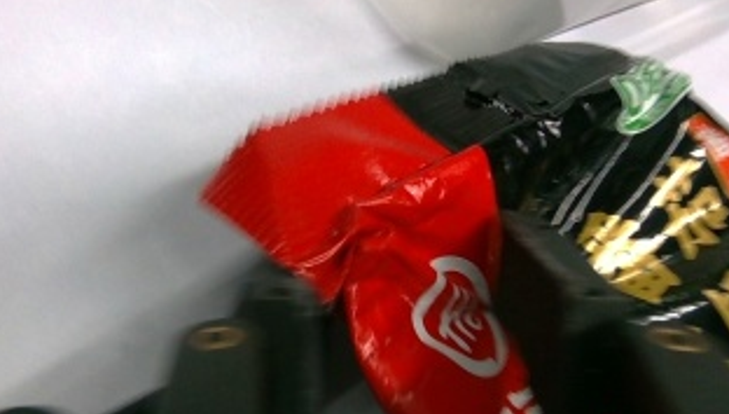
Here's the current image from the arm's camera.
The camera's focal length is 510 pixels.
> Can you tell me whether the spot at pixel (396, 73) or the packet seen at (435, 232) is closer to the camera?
packet seen at (435, 232)
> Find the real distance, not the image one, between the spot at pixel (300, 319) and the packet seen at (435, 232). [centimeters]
2.7
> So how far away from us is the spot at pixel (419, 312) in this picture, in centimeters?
8.1
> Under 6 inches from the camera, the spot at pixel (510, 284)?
Yep
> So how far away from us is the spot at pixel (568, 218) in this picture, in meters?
0.110
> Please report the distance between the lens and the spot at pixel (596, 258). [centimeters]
10.4
